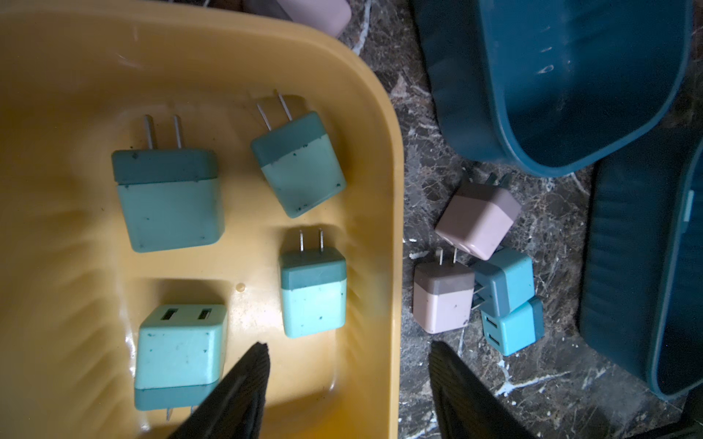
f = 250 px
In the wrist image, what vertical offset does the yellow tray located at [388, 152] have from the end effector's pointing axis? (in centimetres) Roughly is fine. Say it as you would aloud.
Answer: six centimetres up
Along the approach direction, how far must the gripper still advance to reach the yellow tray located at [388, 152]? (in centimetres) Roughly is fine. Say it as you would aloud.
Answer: five centimetres
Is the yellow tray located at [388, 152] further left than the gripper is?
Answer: no
